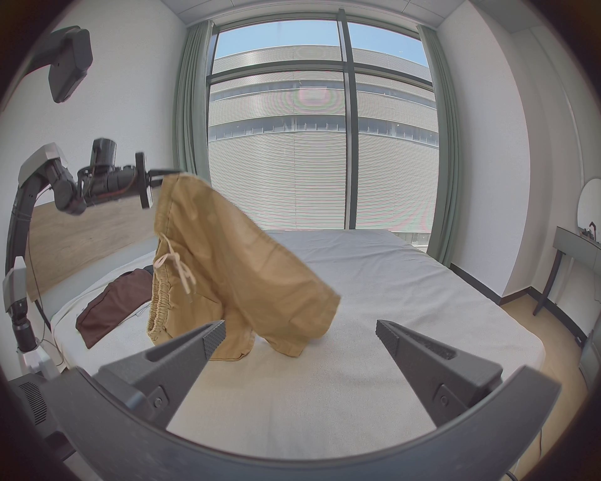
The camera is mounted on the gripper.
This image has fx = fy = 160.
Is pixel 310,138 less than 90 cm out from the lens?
no
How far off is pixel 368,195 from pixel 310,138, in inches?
29.2
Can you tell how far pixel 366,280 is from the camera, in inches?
24.9
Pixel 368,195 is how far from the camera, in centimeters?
138.6
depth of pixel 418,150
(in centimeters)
122.2
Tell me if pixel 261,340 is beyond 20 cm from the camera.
yes
